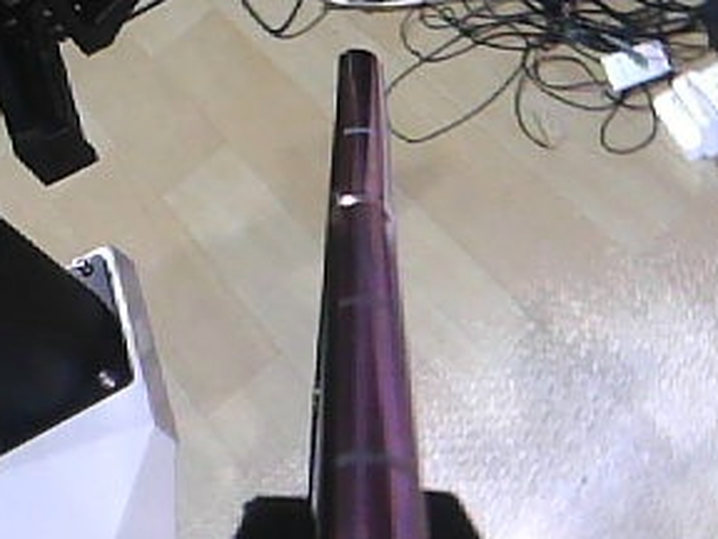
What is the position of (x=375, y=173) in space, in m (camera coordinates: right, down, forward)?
(0.002, -0.013, 0.167)

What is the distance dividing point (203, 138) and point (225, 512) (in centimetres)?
55.5

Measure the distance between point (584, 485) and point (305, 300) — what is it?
42.2 cm

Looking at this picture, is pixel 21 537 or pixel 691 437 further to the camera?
pixel 691 437

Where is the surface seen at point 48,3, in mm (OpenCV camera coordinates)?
(-99, -85, 397)

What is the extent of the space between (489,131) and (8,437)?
1.075 m

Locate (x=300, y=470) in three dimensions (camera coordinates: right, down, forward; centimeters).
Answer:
(-6.3, 22.2, 136.4)

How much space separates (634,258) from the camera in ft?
4.491

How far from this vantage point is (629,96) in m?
1.489

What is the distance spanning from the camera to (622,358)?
130.8cm

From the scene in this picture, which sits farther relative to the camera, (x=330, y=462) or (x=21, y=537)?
(x=21, y=537)

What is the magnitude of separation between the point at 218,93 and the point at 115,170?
7.01 inches

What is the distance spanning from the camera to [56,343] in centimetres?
49.4

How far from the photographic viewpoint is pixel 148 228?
1.631 meters

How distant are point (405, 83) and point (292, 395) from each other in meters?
0.459

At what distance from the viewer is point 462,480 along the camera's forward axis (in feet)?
4.247

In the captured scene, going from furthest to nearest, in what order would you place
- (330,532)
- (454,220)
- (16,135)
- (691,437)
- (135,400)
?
(454,220) > (691,437) > (135,400) > (16,135) > (330,532)

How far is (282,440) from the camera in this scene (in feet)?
4.563

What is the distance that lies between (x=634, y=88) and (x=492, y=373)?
404 mm

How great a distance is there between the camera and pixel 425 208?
59.03 inches

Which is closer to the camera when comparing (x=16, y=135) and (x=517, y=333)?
(x=16, y=135)

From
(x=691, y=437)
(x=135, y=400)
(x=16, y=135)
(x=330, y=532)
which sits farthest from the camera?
(x=691, y=437)

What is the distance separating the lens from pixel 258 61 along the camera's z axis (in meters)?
1.732
